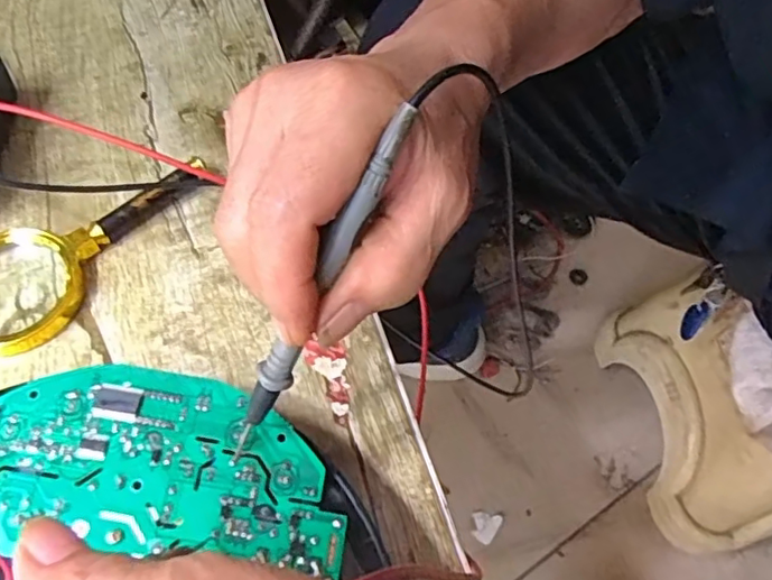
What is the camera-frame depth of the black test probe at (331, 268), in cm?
22.0
